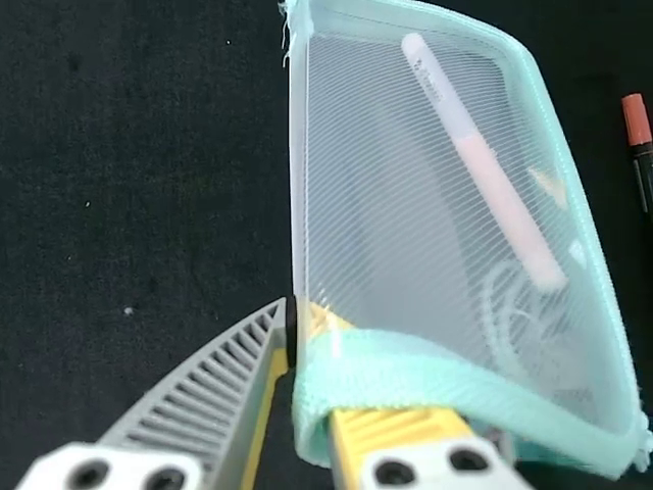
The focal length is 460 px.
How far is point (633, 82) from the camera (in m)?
0.244
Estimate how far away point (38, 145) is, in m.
0.238
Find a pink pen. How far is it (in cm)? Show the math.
Location: (490, 185)
Opposite edges: (405, 37), (556, 290)
Size in the image = sqrt((556 - 405)^2 + (290 - 37)^2) = 295 px
Physical size ≈ 12.2 cm
Distance = focal length * physical size / size in the image = 460 * 12.2 / 295 = 19.0 cm
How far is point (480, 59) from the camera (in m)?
0.211
